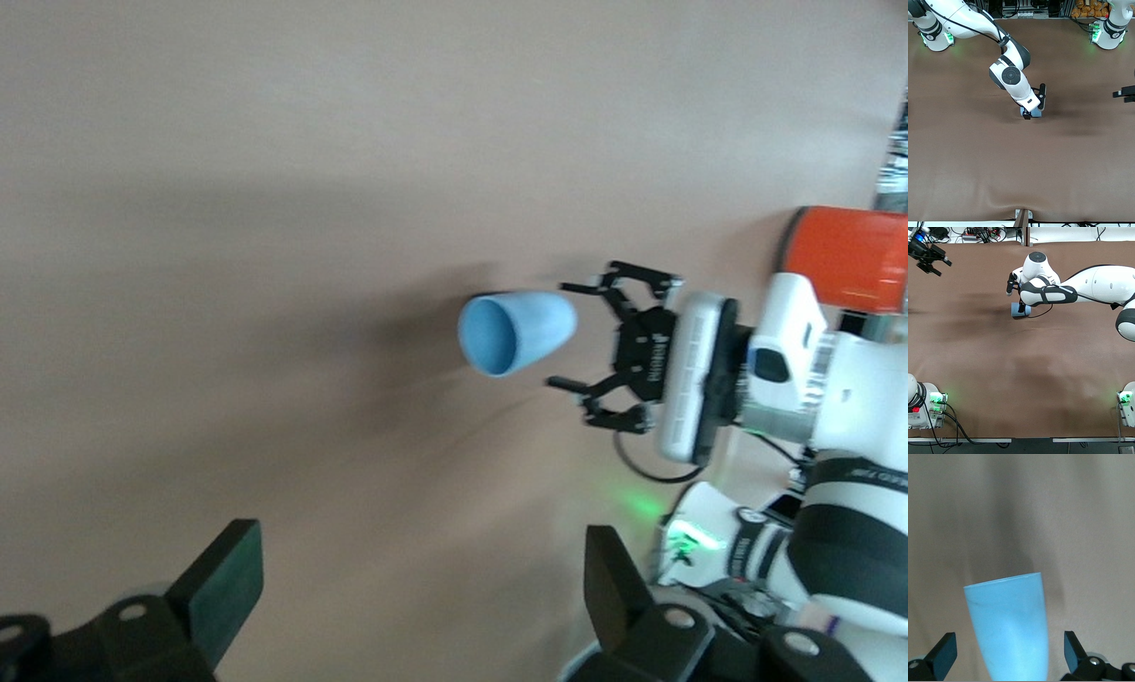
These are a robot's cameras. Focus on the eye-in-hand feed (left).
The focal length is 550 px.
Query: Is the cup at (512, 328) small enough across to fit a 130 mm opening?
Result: yes
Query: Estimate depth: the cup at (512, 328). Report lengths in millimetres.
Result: 532
